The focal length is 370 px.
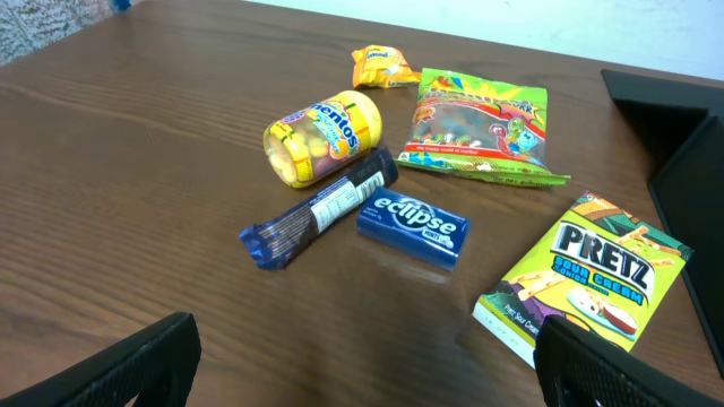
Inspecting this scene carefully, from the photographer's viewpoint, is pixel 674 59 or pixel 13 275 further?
pixel 674 59

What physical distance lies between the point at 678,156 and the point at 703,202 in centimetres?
5.9

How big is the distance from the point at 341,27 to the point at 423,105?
257 mm

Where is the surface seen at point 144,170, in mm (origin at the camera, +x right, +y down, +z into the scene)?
(-195, -30, 324)

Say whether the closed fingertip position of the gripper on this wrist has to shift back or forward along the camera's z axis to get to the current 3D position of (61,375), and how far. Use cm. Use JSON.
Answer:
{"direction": "back", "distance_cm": 3.3}

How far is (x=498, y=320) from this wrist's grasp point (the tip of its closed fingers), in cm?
15.2

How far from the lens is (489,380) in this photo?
21.5cm

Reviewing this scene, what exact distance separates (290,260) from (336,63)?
0.997 ft

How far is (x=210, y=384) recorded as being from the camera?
0.207m

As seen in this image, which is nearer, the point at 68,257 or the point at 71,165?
the point at 68,257

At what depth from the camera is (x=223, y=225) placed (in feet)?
0.935

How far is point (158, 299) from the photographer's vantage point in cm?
24.1

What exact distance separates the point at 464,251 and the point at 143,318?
0.225m

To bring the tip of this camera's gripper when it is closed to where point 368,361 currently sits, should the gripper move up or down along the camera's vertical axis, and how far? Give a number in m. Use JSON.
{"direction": "down", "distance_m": 0.061}

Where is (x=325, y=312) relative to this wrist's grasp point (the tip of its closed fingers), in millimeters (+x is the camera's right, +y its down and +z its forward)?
(-25, 37, 145)

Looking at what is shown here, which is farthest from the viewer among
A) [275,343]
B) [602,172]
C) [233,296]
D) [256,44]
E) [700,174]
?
[256,44]

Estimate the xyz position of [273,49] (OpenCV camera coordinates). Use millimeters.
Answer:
(-123, -209, 492)

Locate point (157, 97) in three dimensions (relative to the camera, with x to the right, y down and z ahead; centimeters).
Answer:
(-22.8, -11.7, 40.1)

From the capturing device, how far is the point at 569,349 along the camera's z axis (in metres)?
0.080

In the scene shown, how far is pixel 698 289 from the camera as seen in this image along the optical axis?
0.256 meters

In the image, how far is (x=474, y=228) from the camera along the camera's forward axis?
0.967ft

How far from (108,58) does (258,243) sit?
389 mm

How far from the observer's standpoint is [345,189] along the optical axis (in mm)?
279

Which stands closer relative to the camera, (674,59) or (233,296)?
(233,296)

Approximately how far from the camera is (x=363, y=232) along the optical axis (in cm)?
27.8

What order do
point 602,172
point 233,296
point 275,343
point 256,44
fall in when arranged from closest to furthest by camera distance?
point 275,343
point 233,296
point 602,172
point 256,44

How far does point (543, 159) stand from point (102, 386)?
0.357 m
